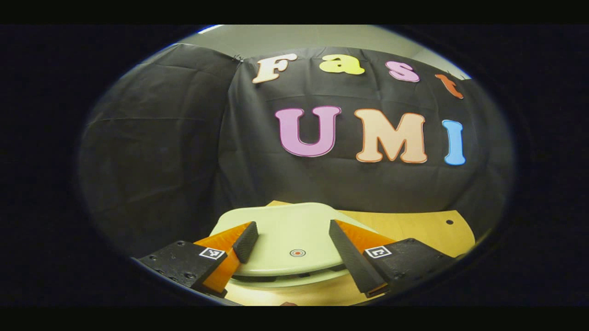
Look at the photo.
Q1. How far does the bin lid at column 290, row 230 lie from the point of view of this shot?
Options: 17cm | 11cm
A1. 17cm

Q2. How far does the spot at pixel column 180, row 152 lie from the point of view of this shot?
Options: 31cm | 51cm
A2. 51cm

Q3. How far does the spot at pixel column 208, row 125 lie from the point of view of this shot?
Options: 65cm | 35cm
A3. 65cm

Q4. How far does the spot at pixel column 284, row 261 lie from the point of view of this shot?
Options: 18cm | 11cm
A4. 11cm

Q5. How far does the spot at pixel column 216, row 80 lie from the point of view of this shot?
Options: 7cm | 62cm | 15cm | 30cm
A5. 62cm

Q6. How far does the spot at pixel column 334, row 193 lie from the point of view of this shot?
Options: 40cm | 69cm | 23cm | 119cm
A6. 69cm

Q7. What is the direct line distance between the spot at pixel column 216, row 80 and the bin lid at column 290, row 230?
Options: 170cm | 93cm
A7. 93cm

